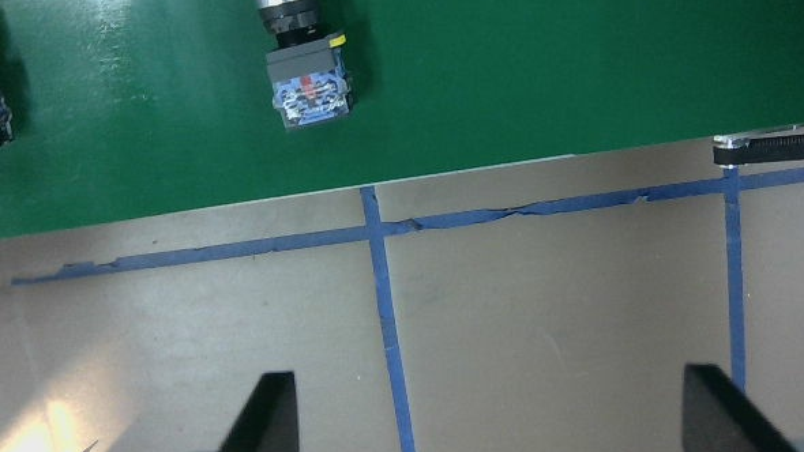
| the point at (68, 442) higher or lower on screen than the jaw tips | lower |
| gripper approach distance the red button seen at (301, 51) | 16.6 centimeters |
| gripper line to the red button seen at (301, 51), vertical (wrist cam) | 9.0 centimeters up |
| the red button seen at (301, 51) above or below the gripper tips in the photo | above |
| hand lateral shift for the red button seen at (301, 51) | 8.1 centimeters left |
